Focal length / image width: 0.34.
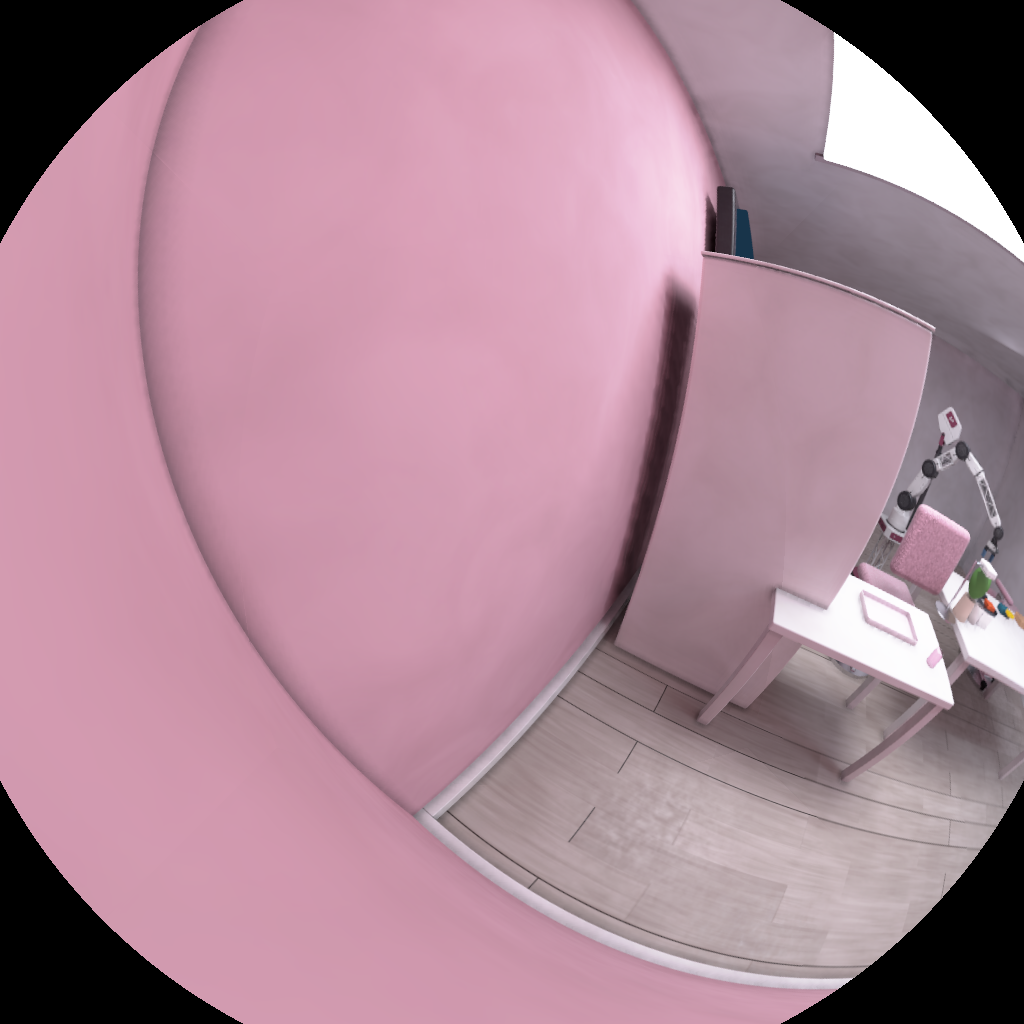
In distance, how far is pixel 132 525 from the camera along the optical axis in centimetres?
7.2

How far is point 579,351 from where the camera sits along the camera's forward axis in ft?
2.108

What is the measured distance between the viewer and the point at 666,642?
57.64 inches

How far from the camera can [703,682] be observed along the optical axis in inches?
54.89

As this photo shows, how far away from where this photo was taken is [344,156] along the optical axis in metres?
0.181

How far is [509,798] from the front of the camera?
3.323 ft

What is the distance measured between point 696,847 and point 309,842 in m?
1.566

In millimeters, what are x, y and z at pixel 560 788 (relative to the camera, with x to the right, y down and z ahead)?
(189, 1077, 1050)

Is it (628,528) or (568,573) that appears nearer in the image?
(568,573)

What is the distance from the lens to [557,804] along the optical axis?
3.249 ft

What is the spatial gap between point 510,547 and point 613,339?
54.6cm

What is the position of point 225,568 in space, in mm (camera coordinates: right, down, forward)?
(-288, 57, 265)

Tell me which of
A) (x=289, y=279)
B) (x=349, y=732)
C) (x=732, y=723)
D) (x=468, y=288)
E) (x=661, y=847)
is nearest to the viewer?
(x=289, y=279)

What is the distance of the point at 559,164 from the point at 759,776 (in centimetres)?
212.6

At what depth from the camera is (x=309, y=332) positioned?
25.9 centimetres

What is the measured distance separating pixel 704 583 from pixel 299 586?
1.373 metres

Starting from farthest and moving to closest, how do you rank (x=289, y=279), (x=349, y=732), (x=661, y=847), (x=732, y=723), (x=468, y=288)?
(x=732, y=723) > (x=661, y=847) > (x=349, y=732) > (x=468, y=288) > (x=289, y=279)

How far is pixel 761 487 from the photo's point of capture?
3.181 feet

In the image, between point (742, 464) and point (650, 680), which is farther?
point (650, 680)

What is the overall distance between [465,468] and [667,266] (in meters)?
1.026

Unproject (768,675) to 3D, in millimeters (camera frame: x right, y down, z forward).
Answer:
(1150, 733, 1144)

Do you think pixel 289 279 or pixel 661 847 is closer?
pixel 289 279

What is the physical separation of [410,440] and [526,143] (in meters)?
0.501
